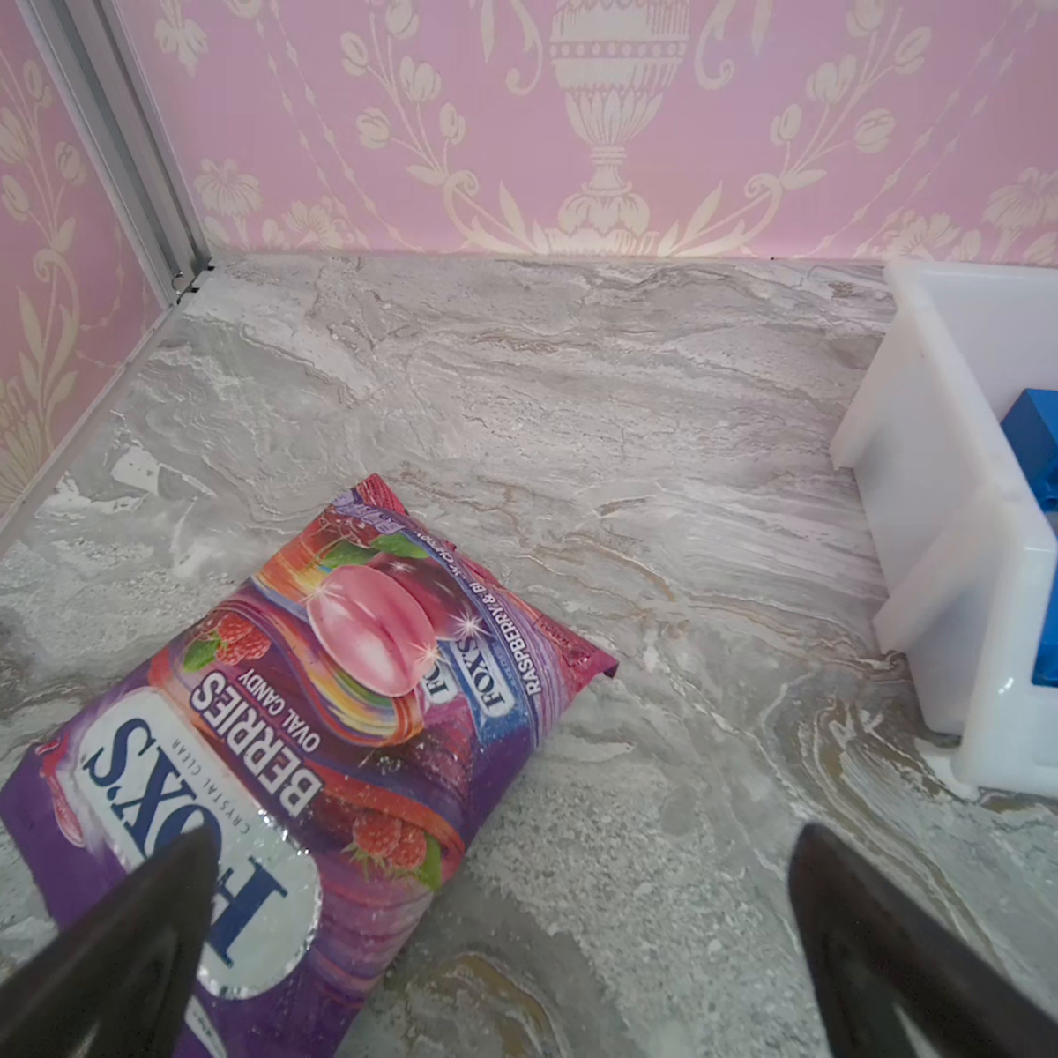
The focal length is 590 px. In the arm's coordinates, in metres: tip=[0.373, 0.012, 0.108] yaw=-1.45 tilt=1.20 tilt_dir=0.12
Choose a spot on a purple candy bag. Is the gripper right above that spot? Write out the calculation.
Purple candy bag: pixel (304, 715)
Going straight down, the gripper lands at: (504, 957)
Error right in the picture ~ -0.059 m
Error up in the picture ~ 0.053 m
Picture right, in the arm's axes = (cos(yaw), sin(yaw)) = (cos(-1.45), sin(-1.45)) = (0.121, -0.993)
Picture up, in the arm's axes = (-sin(yaw), cos(yaw)) = (0.993, 0.121)
Move = error right * picture right + error up * picture up = -0.059 * (0.121, -0.993) + 0.053 * (0.993, 0.121) = (0.045, 0.065) m
Target = tip + move = (0.373, 0.012) + (0.045, 0.065) = (0.418, 0.077) m
Length of the move = sqrt(0.045**2 + 0.065**2) = 0.079 m
Lined up (within 0.02 m)? 0.079 >= 0.02, so no
